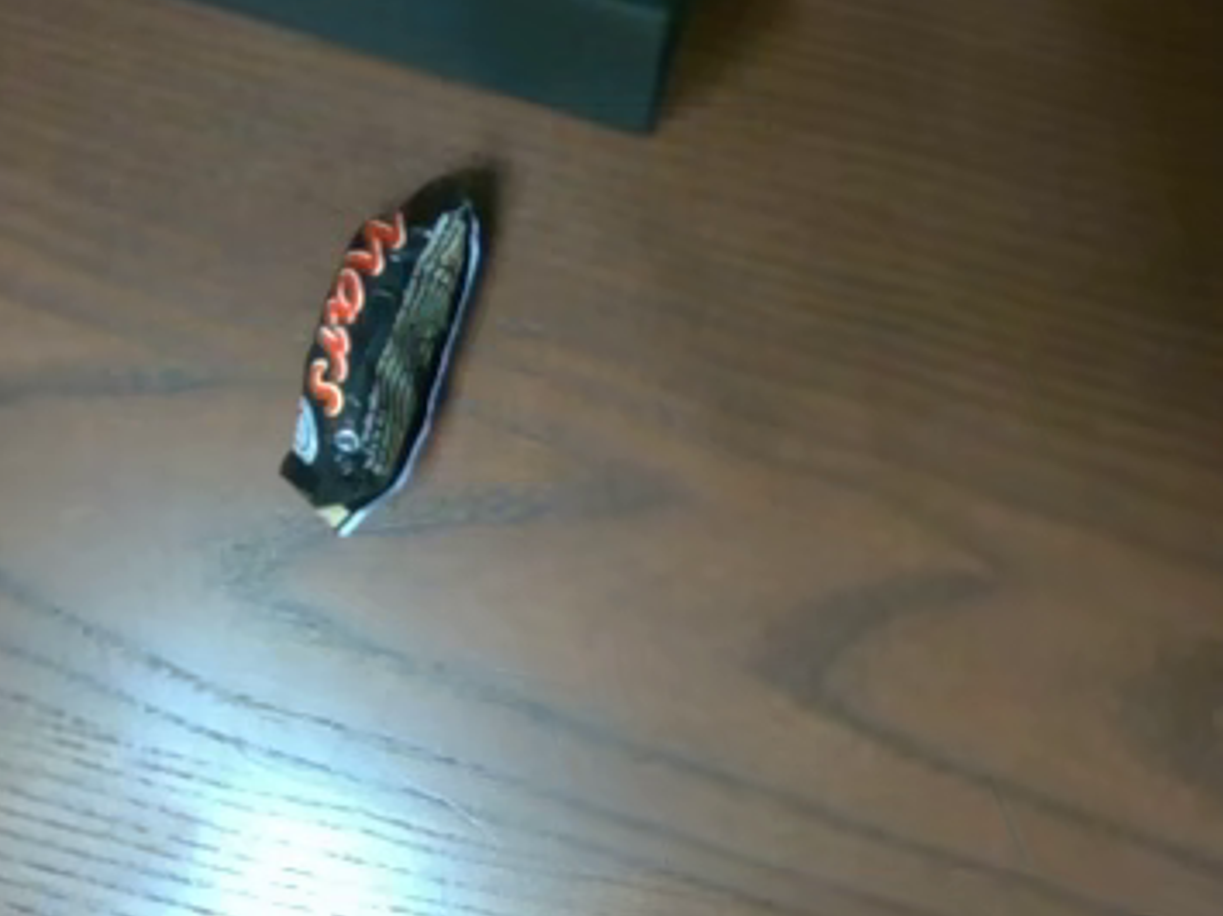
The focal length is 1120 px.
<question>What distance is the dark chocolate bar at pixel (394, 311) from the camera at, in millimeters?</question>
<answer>248 mm</answer>
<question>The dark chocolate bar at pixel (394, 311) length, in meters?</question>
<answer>0.09 m</answer>
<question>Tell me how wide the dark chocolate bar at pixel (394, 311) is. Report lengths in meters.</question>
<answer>0.03 m</answer>
